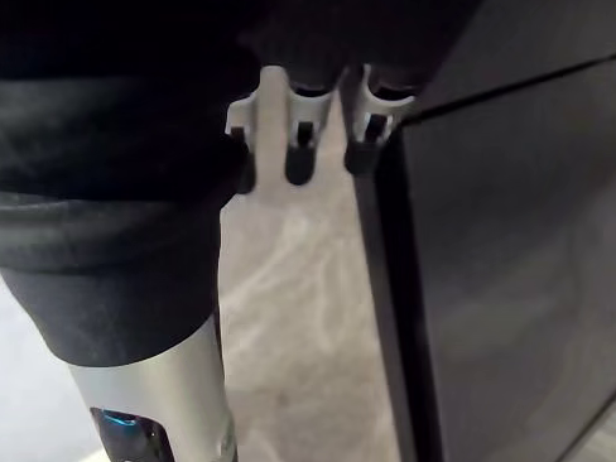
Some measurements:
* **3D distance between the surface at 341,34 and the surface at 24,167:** 5.5 centimeters
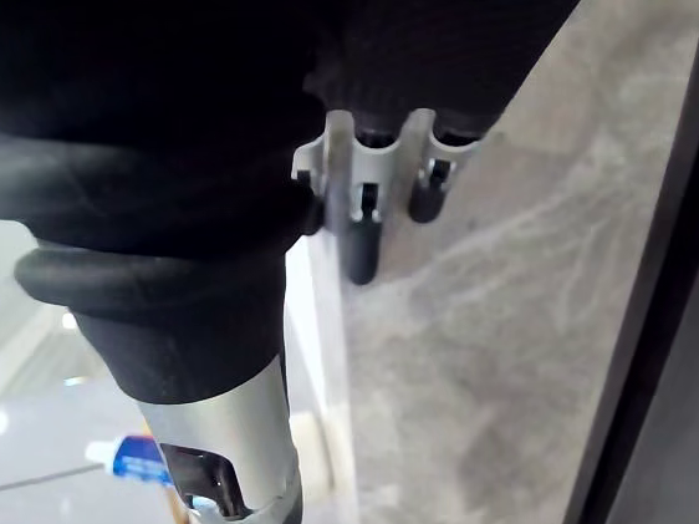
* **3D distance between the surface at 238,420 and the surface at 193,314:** 2.9 centimeters
